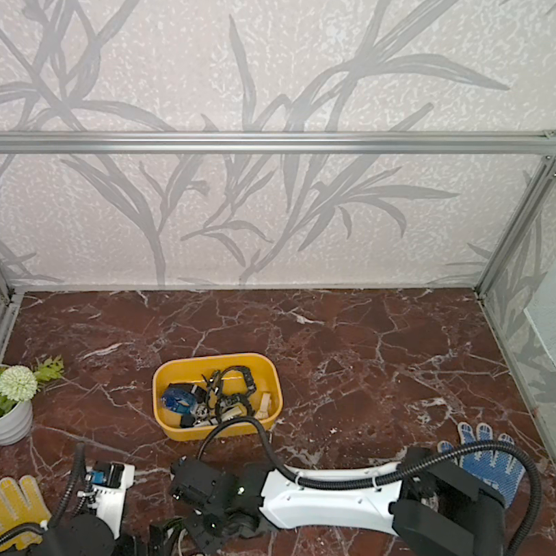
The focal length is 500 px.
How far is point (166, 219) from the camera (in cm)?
112.6
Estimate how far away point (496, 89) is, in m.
0.91
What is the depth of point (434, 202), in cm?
109.7
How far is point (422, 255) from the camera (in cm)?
121.4
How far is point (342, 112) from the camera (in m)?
0.94
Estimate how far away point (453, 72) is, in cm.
88.4
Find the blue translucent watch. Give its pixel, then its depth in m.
(181, 398), 0.974 m
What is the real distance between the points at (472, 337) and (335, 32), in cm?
70.2
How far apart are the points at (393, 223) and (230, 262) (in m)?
0.38
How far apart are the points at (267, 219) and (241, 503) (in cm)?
69.2
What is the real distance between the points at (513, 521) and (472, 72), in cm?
79.0
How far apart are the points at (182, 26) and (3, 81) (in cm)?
33.5
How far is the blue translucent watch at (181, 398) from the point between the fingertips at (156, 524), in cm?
28.8
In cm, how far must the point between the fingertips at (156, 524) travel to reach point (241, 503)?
17.3
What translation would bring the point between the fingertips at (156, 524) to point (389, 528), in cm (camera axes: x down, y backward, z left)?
-8.2, 22.7, -26.3
